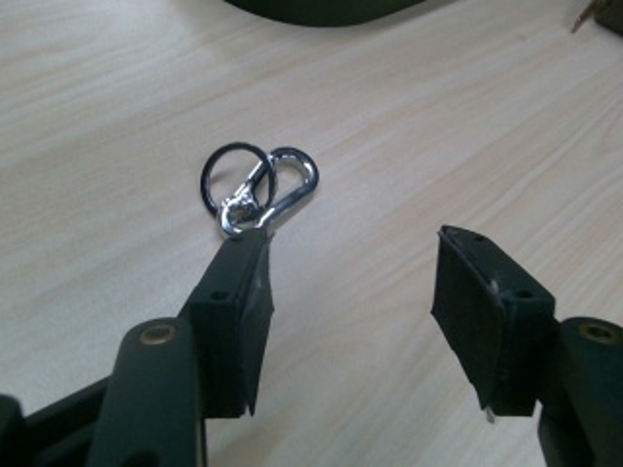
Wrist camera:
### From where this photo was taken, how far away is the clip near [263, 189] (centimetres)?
Around 16.6 centimetres

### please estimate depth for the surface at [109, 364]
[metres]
Around 0.129 metres

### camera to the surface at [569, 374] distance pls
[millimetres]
Around 63 millimetres

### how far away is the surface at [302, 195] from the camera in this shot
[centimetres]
Around 16.6 centimetres

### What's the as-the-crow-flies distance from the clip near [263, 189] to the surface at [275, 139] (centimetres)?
Around 2.5 centimetres

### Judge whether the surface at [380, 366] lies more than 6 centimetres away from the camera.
Yes

